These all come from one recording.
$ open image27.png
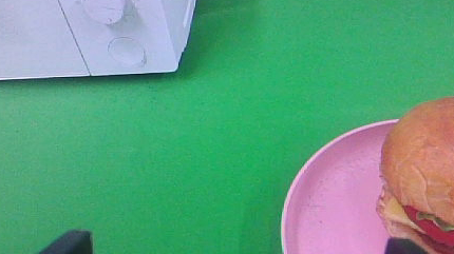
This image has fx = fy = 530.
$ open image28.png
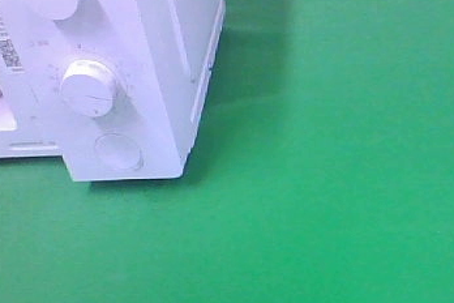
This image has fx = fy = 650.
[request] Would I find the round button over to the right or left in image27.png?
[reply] left
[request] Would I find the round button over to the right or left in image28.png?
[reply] left
